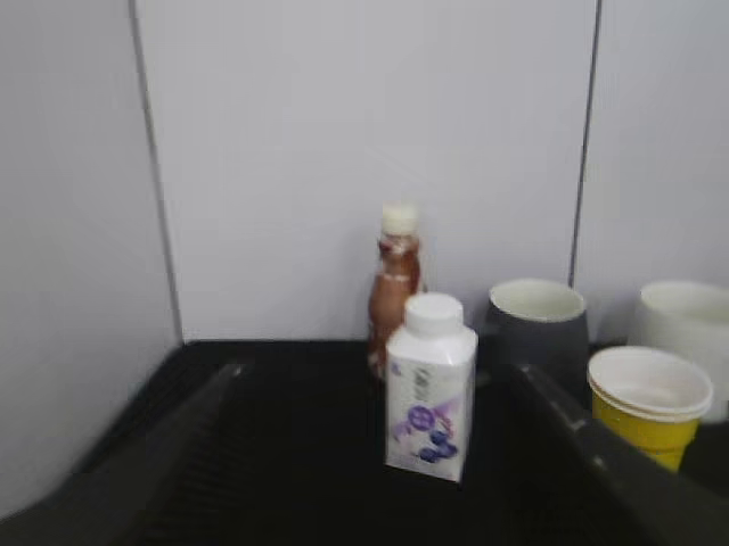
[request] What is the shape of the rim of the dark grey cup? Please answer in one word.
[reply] Round
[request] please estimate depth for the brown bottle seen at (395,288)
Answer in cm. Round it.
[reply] Around 51 cm.
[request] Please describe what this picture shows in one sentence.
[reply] Two bottles and several cups stand on a black surface in front of pale panels, with dark gripper fingers visible in the foreground.
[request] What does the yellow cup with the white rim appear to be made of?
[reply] Paper, by its appearance
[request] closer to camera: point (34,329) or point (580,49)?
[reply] Point (34,329) is closer to the camera.
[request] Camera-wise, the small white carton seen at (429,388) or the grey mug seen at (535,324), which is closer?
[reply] The small white carton is in front.
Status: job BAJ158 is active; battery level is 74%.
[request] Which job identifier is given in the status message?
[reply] The job identifier is BAJ158.
